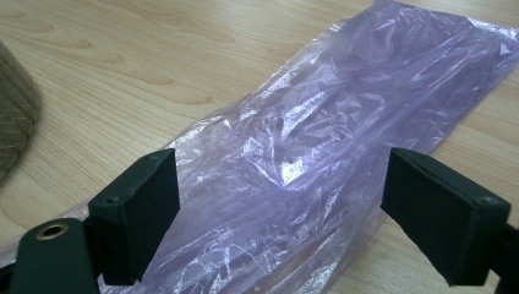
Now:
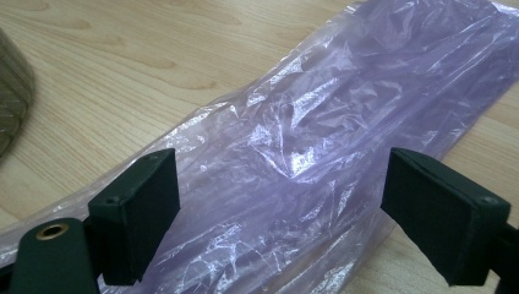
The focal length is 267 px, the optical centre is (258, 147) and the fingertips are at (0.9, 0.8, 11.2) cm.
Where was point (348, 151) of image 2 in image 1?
[334, 159]
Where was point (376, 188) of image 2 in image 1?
[360, 193]
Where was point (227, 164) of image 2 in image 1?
[222, 174]
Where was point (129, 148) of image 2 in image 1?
[129, 161]
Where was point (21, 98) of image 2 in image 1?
[28, 115]
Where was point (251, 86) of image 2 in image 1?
[244, 101]
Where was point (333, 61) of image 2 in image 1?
[319, 76]
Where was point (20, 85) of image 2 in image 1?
[26, 103]
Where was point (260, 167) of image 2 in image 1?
[252, 176]
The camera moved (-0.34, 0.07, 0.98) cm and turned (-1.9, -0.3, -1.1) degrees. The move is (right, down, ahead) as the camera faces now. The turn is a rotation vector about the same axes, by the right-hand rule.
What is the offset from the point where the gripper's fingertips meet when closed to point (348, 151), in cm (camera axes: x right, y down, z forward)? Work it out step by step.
Same point in image 1: (334, 159)
Lens distortion: small
Corrected for the turn = (334, 159) rotated by (1.9, 0.3, 1.1) degrees = (335, 152)
Disparity in x = 335 - 348 = -13 px
Pixels from centre = 335 - 258 = 77 px
Depth = (focal length · move right - pixels from centre · move ahead) / disparity = (267 · (-0.34) - 77 · 0.98) / (-13) = (-90.78 - 75.46) / (-13) = -166.24 / (-13) = 12.8 cm
Right of the camera = (x - centre x) · depth / focal length = (348 - 258) · 12.8 / 267 = 4.3 cm
Down from the camera = (y - centre y) · depth / focal length = (151 - 147) · 12.8 / 267 = 0.2 cm
Offset = (right, down, depth) - fingertips = (4.3, 0.2, 12.8) - (0.9, 0.8, 11.2) = (3.4, -0.6, 1.6) cm
Between the fingers? no
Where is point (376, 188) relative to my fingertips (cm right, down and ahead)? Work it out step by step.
Same point in image 1: (360, 193)
Lens distortion: small
Corrected for the turn = (360, 193) rotated by (1.9, 0.3, 1.1) degrees = (360, 186)
Disparity in x = 360 - 376 = -16 px
Pixels from centre = 360 - 258 = 102 px
Depth = (focal length · move right - pixels from centre · move ahead) / disparity = (267 · (-0.34) - 102 · 0.98) / (-16) = (-90.78 - 99.96) / (-16) = -190.74 / (-16) = 11.9 cm
Right of the camera = (x - centre x) · depth / focal length = (376 - 258) · 11.9 / 267 = 5.3 cm
Down from the camera = (y - centre y) · depth / focal length = (188 - 147) · 11.9 / 267 = 1.8 cm
Offset = (right, down, depth) - fingertips = (5.3, 1.8, 11.9) - (0.9, 0.8, 11.2) = (4.4, 1.0, 0.7) cm
Between the fingers? maybe
